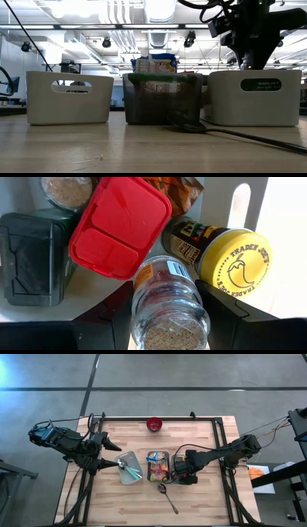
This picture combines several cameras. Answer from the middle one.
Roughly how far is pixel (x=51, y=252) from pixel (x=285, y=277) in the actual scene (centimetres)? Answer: About 35.5 centimetres
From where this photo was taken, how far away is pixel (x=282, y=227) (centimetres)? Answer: About 23.6 centimetres
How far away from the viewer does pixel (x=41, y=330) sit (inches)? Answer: About 1.4 inches
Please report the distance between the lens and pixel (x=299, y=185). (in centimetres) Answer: About 21.6 centimetres
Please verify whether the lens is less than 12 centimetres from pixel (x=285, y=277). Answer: Nope
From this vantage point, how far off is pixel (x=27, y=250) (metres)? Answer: About 0.092 metres
